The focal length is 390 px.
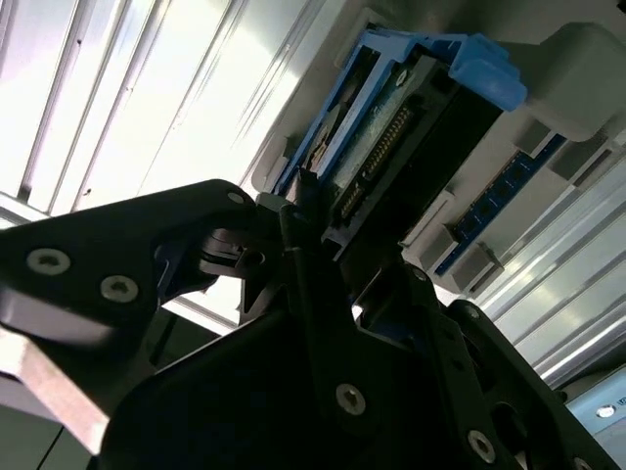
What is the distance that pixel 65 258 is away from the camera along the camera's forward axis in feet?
0.225

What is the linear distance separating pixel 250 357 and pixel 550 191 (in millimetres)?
295

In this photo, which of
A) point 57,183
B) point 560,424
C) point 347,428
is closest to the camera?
point 347,428

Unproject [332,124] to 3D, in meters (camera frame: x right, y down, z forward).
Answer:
(0.010, -0.052, 0.185)

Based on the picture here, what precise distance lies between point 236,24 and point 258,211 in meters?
0.185

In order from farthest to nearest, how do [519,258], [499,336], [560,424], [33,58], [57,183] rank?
[519,258]
[57,183]
[33,58]
[499,336]
[560,424]

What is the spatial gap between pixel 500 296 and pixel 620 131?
0.158 metres

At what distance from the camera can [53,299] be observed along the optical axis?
6.1 centimetres

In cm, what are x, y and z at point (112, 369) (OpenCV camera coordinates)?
(-3.3, 2.3, 6.5)

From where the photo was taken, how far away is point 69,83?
0.875ft

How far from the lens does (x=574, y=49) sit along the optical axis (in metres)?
0.123

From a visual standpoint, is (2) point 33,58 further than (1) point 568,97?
Yes

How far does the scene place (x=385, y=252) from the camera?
0.407 ft

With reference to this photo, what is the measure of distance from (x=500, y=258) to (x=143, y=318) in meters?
0.318

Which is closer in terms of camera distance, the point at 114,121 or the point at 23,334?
the point at 23,334

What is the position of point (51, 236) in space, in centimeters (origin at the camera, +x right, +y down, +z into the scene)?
(-4.8, 0.1, 7.1)

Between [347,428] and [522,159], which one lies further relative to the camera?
[522,159]

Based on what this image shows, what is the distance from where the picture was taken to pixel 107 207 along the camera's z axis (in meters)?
0.084

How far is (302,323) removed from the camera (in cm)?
7.7

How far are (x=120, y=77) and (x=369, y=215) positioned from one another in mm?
231

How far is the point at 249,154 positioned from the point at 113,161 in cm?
10.5

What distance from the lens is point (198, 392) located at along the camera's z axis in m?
0.062

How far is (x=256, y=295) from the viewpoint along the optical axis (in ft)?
0.359
